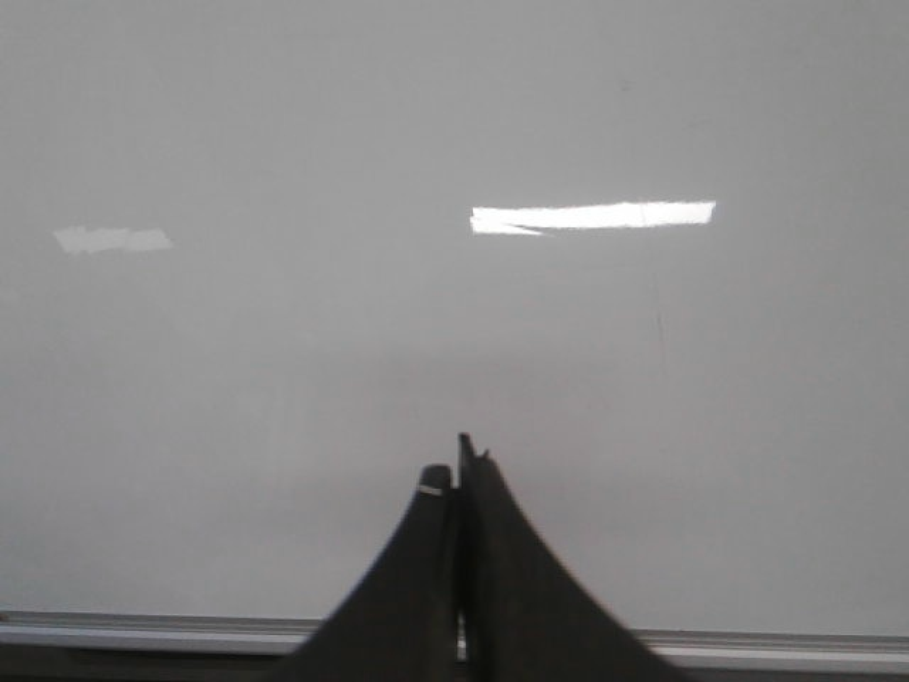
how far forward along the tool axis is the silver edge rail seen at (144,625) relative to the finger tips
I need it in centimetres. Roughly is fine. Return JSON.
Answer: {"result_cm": 20}
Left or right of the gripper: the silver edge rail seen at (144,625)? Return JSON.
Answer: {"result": "left"}
